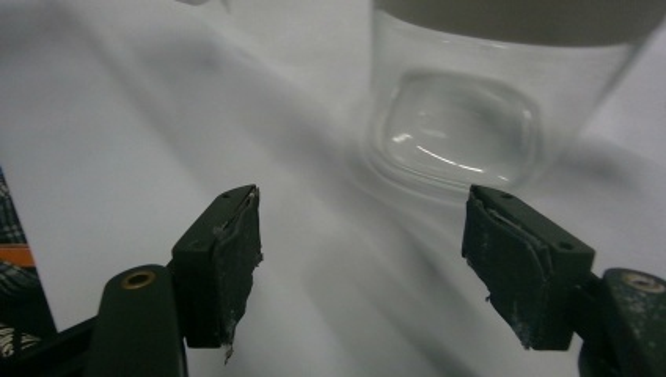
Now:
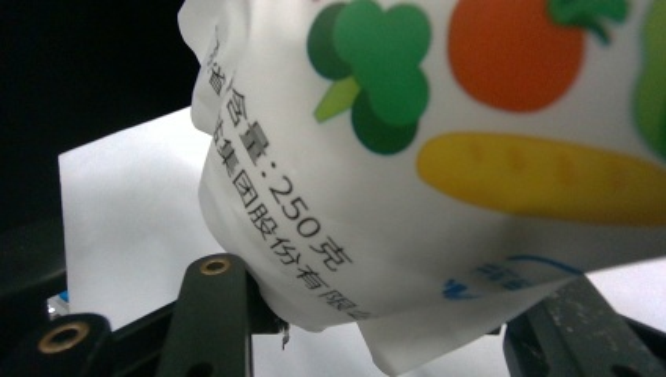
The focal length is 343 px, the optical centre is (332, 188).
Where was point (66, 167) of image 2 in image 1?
out of view
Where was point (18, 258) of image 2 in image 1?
out of view
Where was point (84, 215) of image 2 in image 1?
out of view
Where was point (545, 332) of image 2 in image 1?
on the gripper
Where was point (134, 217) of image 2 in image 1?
[22, 22]
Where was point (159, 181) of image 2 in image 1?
out of view
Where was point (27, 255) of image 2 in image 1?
out of view
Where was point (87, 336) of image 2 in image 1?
on the gripper
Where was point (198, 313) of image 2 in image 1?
on the gripper
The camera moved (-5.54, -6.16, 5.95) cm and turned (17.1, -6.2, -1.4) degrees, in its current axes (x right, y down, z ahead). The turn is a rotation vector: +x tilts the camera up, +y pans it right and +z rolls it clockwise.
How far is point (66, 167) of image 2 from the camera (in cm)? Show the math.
Match in image 1: out of view, so can't triangulate
Estimated depth ≈ 29.3 cm
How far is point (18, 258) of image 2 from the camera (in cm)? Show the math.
Match in image 1: out of view, so can't triangulate
Estimated depth ≈ 27.0 cm
